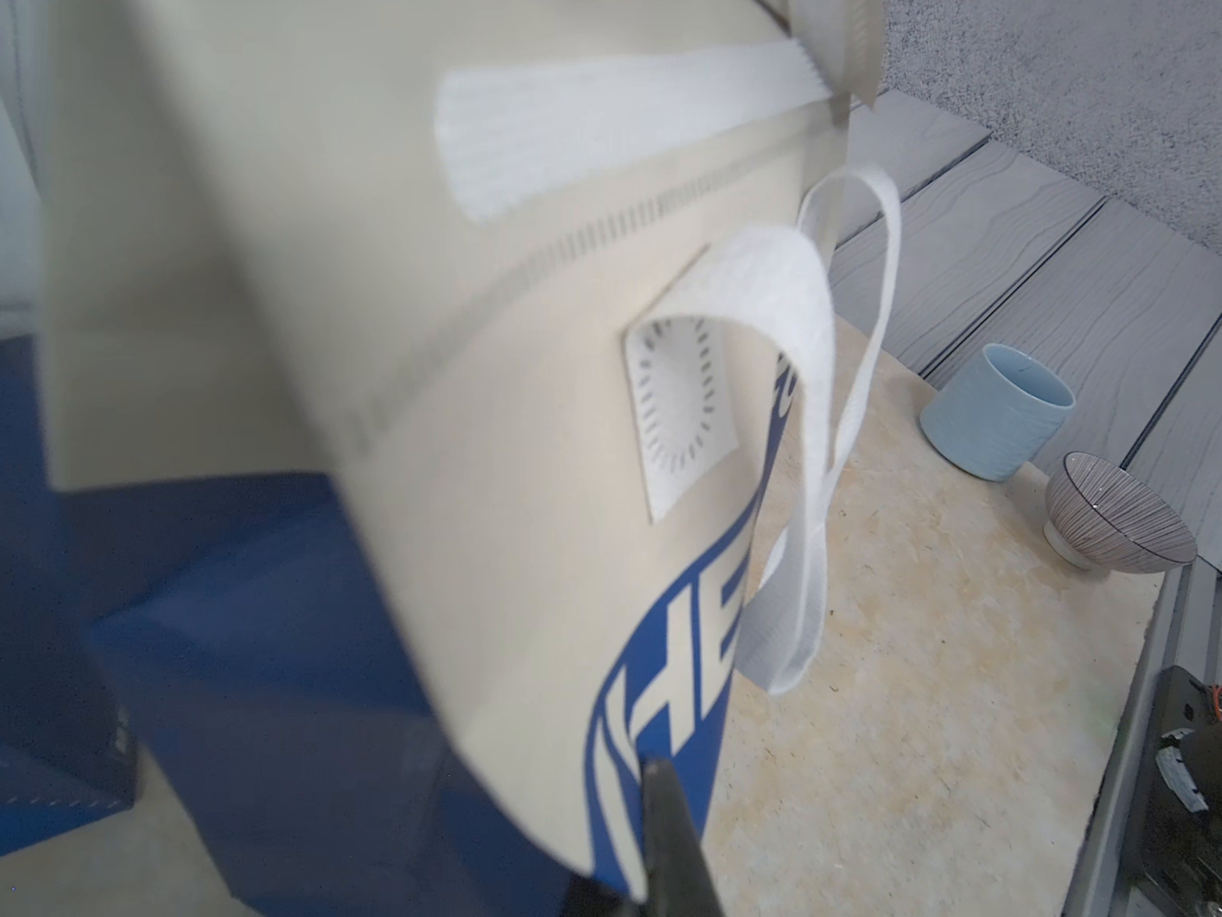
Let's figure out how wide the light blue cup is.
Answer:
I'd put it at 124 mm.
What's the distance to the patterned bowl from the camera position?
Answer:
Close to 417 mm.
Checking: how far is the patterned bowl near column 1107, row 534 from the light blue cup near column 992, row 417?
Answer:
I'd say 120 mm.
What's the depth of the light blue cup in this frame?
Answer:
Estimated at 473 mm.
